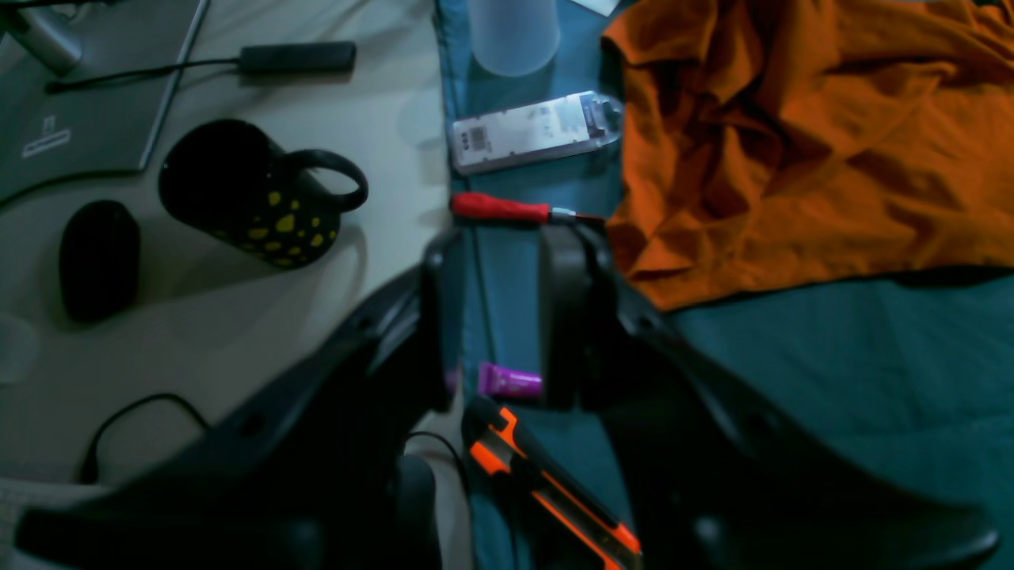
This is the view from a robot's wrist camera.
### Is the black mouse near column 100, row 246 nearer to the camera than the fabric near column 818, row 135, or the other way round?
fabric

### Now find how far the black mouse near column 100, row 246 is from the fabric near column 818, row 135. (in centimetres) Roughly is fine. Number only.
58

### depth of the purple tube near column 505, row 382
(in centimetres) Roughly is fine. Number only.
31

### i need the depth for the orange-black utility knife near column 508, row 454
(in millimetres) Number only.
289

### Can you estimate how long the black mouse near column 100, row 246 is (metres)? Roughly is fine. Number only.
0.10

